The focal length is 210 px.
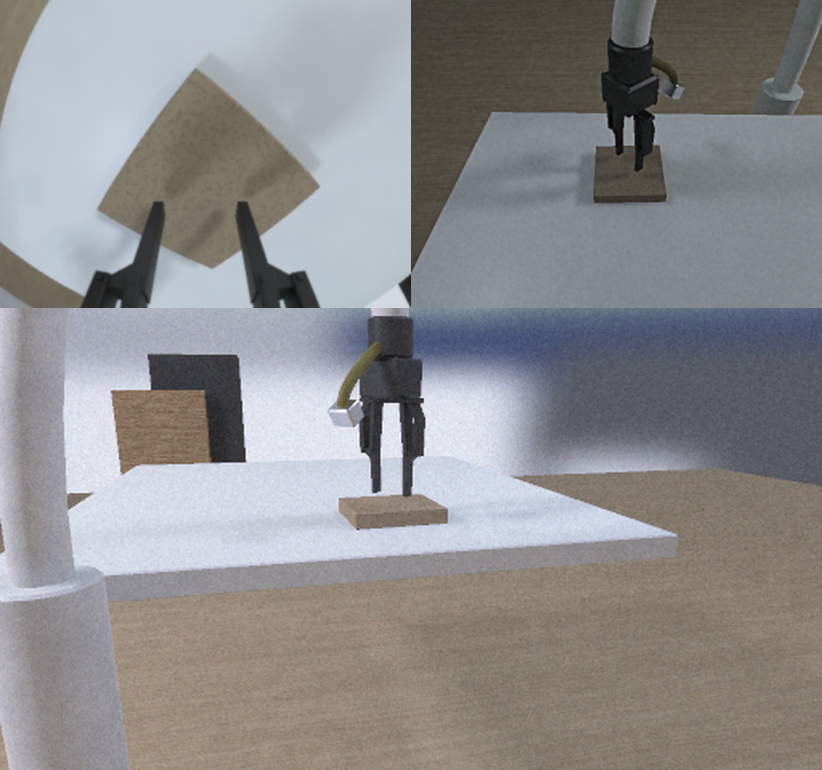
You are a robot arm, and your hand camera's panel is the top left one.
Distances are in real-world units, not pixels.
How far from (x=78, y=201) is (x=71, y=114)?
0.269ft

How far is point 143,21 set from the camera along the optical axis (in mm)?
105

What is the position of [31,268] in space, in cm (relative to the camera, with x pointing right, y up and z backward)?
(-175.9, -112.0, -134.5)

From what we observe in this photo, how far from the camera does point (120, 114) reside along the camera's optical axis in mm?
130

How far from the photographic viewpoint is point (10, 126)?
0.411 feet

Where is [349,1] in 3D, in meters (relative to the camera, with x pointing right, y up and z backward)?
(0.101, 0.110, -0.095)

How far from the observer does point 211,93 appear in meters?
0.107

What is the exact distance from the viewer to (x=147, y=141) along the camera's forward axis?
11.7 cm

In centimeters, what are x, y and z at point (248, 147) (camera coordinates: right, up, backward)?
(2.5, 0.4, -12.1)

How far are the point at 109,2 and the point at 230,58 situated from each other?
8.5 centimetres

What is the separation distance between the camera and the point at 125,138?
138 mm

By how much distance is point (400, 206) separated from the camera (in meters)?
0.185

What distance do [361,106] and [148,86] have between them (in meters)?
0.157

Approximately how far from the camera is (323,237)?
19.4cm

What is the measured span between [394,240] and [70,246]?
1.552ft

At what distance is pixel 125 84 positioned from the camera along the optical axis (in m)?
0.122

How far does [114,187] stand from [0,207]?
8.06 inches

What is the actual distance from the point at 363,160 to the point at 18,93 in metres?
0.299
